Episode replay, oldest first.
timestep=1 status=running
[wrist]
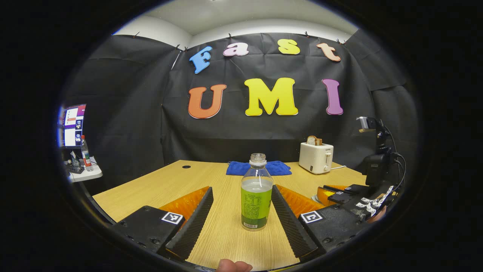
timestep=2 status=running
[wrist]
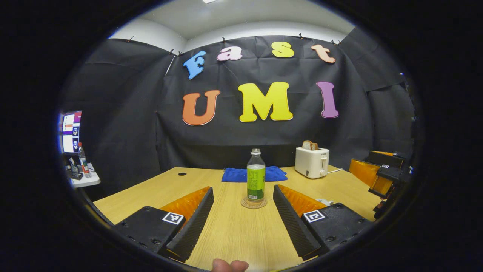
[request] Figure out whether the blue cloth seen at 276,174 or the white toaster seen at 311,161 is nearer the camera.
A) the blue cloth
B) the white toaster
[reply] B
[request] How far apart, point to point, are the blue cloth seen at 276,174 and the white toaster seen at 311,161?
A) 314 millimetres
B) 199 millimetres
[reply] B
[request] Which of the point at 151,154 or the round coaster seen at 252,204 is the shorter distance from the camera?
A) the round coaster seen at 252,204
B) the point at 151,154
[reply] A
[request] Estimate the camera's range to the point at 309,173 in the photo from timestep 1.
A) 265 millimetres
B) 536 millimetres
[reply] B
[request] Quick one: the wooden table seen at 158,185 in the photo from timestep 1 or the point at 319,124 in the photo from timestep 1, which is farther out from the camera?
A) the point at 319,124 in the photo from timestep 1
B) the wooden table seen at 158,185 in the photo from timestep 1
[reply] A
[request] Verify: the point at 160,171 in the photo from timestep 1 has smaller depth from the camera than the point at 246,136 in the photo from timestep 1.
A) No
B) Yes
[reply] B
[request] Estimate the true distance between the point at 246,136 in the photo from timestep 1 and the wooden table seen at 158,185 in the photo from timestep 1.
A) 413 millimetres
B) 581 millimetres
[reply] B
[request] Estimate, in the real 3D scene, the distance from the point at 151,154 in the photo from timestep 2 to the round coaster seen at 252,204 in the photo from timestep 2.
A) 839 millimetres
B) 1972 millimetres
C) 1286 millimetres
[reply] A
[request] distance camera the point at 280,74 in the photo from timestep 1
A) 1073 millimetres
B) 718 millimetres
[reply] B
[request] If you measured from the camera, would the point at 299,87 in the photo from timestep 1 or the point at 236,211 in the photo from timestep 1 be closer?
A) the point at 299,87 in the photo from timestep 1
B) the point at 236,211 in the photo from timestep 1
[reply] B
